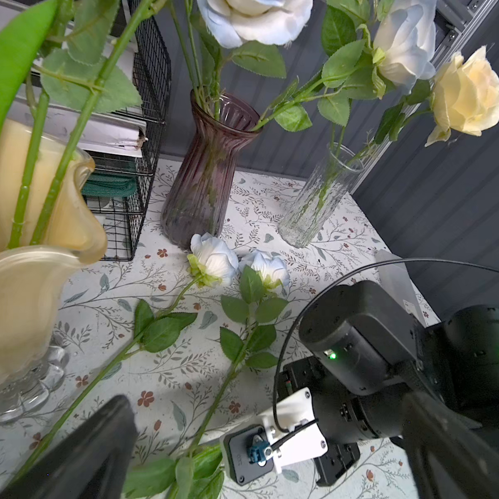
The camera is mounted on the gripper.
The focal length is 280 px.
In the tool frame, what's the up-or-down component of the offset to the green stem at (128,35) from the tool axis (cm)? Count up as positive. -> 11.9
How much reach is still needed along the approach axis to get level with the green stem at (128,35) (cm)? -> 14.1
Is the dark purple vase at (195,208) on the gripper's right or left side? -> left
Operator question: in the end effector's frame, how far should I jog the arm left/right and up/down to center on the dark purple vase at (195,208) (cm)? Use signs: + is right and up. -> -10.6, -5.2
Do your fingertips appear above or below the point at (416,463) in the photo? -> above
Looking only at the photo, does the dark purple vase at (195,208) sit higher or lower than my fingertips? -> higher
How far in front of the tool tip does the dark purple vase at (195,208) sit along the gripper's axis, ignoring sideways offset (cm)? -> 34.0
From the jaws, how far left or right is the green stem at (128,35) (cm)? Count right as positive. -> -8.2
